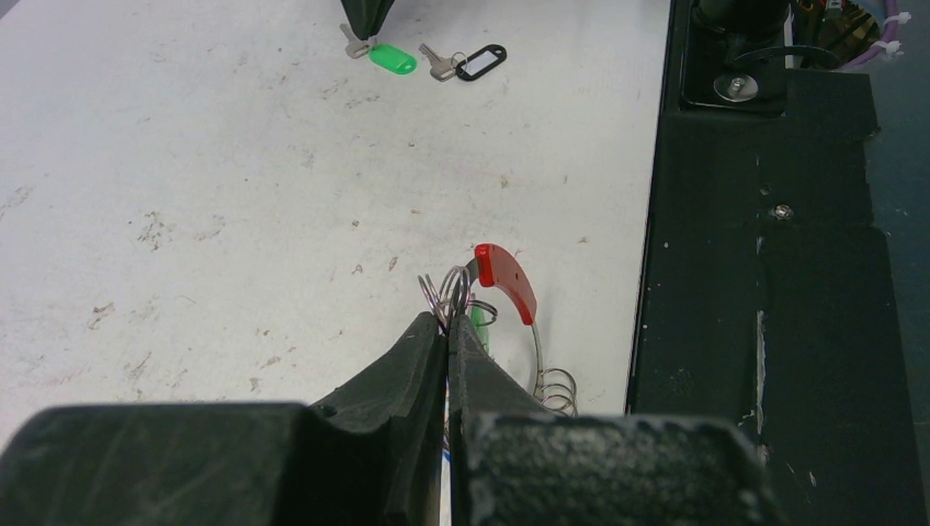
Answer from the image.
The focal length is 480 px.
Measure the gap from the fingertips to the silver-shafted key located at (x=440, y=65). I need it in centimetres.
About 31.4 cm

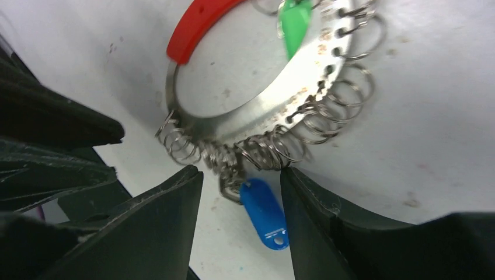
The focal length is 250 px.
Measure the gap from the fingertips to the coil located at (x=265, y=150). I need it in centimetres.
About 1.9 cm

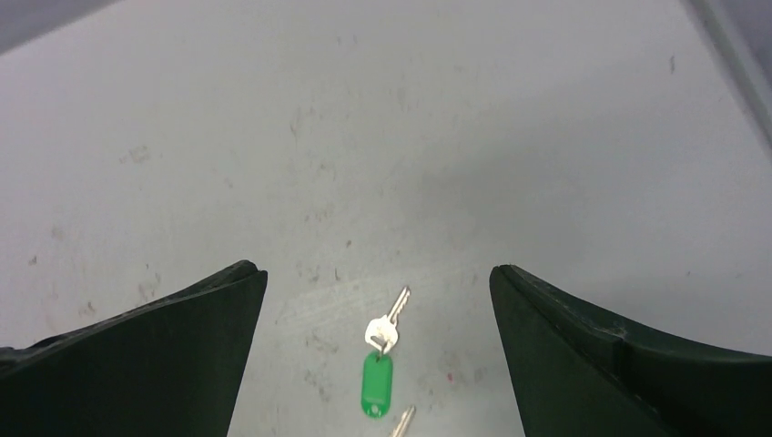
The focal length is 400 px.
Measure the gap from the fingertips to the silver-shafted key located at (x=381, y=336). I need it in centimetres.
About 17.8 cm

